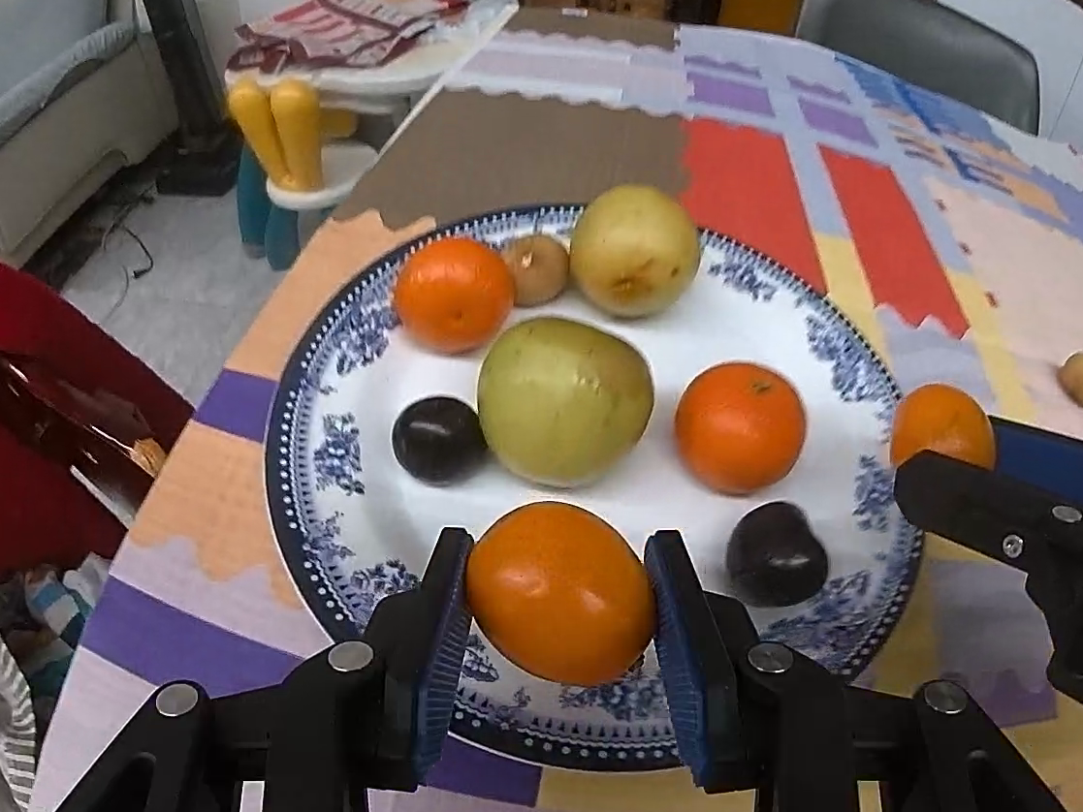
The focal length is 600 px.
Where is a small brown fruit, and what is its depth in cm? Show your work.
Location: (536, 259)
Opposite edges: (530, 235), (548, 301)
Span in pixels = √((548 − 530)² + (301 − 235)²) = 68 px
True span ≈ 2.5 cm
Distance from the camera = focal length × true span ÷ span in pixels = 600 × 2.5 ÷ 68 = 22.1 cm
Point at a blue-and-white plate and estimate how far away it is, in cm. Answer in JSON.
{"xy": [359, 530], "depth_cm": 15.6}
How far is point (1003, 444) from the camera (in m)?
0.13
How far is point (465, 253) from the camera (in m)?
0.19
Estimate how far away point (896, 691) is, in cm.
14.2
